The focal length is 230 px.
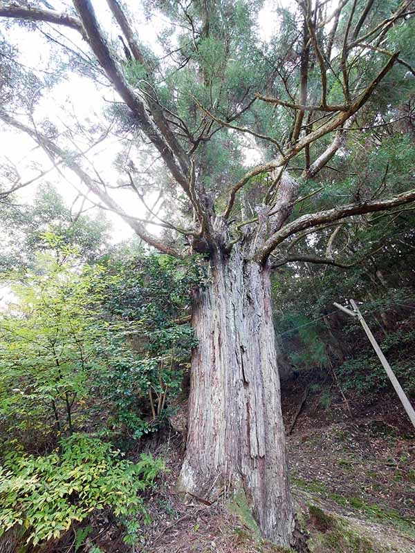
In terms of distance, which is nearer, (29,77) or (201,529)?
(201,529)

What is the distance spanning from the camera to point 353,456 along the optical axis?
180 inches

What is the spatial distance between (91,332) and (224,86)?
3525mm

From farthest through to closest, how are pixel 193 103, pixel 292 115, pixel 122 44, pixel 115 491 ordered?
pixel 292 115
pixel 193 103
pixel 122 44
pixel 115 491

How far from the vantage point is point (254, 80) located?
317 centimetres

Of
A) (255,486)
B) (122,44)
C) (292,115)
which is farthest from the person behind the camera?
(292,115)

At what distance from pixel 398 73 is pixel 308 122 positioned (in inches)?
46.1

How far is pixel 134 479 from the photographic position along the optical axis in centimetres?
194

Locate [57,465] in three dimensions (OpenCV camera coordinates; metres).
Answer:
(-1.26, 1.59, 1.92)

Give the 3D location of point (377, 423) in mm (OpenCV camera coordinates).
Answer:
(3796, 3272, 5102)

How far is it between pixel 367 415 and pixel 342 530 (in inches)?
156

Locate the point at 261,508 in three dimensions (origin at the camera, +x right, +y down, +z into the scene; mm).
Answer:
(490, 2093, 2066)

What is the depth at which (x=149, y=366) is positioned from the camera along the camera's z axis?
2344 mm

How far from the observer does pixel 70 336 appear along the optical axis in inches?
87.7

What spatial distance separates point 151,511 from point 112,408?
961 millimetres

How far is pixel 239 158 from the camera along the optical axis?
538cm

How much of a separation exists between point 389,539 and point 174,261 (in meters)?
3.95

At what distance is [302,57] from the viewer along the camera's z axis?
277cm

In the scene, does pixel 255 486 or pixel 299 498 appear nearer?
pixel 255 486

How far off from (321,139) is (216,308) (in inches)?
195

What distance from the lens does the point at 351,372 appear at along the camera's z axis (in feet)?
19.8

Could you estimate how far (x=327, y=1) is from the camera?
6.82 ft

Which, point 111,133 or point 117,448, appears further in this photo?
point 111,133
